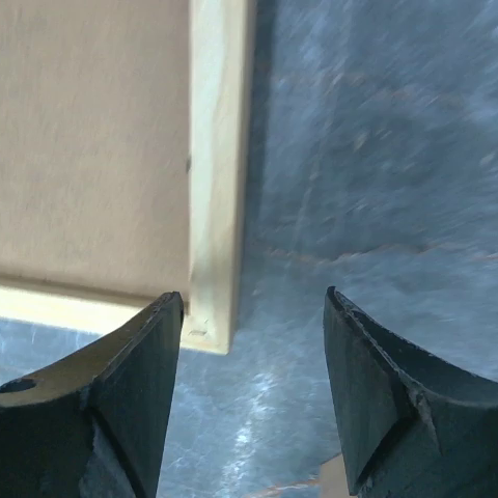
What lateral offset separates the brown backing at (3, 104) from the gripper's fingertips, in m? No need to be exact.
left: 0.09 m

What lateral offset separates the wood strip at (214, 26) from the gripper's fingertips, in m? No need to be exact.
left: 0.01 m

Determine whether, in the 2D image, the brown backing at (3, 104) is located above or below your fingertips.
above

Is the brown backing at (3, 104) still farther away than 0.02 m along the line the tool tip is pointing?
yes

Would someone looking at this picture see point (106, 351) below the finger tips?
yes

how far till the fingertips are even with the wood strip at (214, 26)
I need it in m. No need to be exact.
0.05 m

